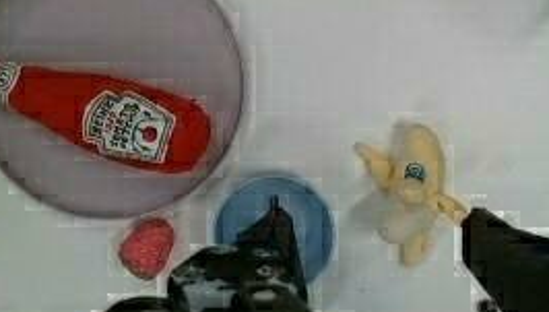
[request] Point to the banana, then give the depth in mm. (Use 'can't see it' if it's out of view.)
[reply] [409, 189], 605mm
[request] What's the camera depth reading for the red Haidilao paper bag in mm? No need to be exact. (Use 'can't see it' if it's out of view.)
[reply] can't see it
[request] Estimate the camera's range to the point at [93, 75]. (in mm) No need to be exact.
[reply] About 573mm.
